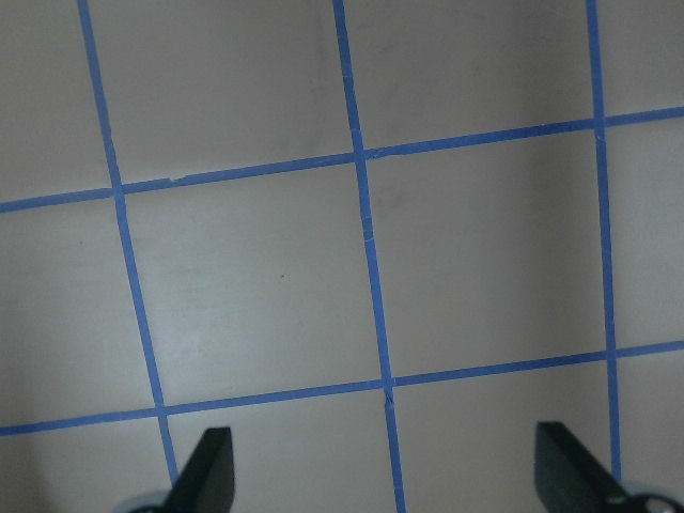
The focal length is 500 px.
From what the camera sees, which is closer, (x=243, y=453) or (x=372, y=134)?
(x=372, y=134)

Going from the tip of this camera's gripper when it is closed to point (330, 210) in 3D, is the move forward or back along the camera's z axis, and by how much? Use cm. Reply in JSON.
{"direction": "forward", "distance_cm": 34.0}

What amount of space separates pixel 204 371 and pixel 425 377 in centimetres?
23.5

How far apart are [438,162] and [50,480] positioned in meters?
0.54

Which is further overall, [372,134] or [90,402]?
[90,402]

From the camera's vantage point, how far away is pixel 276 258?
1.669ft

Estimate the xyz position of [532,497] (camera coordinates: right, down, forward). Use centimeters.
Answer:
(20.7, 26.5, 54.5)

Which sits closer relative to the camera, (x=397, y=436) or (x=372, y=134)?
(x=372, y=134)

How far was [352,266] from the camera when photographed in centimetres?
50.9

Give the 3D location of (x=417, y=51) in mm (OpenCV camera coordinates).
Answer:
(70, -196, 477)

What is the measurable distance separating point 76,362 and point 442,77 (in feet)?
1.57

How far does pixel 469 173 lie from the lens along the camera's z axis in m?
0.49

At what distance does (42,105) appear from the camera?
0.49 meters

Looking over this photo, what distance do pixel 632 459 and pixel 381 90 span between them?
18.69 inches

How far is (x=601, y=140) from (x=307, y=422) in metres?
0.42

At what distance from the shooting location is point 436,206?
0.50 m

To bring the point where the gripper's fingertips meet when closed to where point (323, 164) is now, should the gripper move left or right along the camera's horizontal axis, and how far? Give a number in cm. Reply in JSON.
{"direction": "left", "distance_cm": 3.3}

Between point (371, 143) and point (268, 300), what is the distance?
19.1 centimetres

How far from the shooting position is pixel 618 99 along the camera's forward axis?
0.48 m

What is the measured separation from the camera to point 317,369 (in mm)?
526

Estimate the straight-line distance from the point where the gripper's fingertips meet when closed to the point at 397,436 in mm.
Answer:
403

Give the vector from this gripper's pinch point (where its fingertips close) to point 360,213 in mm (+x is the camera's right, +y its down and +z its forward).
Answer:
(5, -101, 340)

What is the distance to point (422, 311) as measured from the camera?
0.52 m

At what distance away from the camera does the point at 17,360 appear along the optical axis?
52.9 cm

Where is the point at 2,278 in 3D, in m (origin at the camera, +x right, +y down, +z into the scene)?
(-0.356, 0.023, 0.515)
